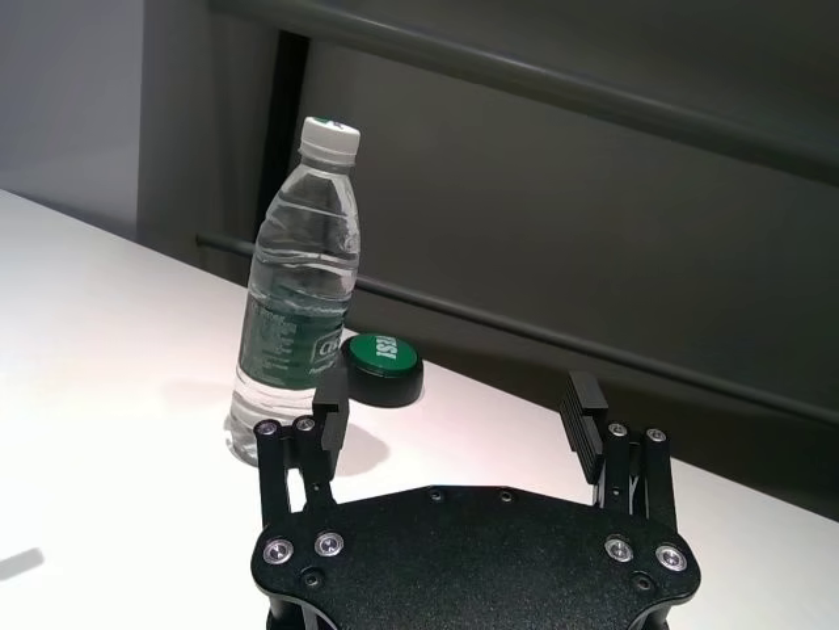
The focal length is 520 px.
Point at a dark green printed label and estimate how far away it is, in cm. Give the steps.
Pixel: (286, 348)
Edges: (243, 336), (335, 358)
Apparent size = √((335 - 243)² + (358 - 336)²) = 95 px
Actual size ≈ 5.7 cm
Distance from the camera = focal length · actual size / apparent size = 520 · 5.7 / 95 = 31.2 cm
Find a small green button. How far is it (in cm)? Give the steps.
Pixel: (386, 355)
Edges: (349, 346), (416, 363)
Apparent size = √((416 - 349)² + (363 - 346)²) = 69 px
Actual size ≈ 6.2 cm
Distance from the camera = focal length · actual size / apparent size = 520 · 6.2 / 69 = 46.7 cm
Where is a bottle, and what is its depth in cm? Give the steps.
Pixel: (304, 265)
Edges: (250, 283), (347, 304)
Apparent size = √((347 - 250)² + (304 - 283)²) = 99 px
Actual size ≈ 5.6 cm
Distance from the camera = focal length · actual size / apparent size = 520 · 5.6 / 99 = 29.4 cm
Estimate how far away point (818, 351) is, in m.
0.958
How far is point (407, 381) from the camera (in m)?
0.455
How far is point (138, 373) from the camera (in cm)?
40.6
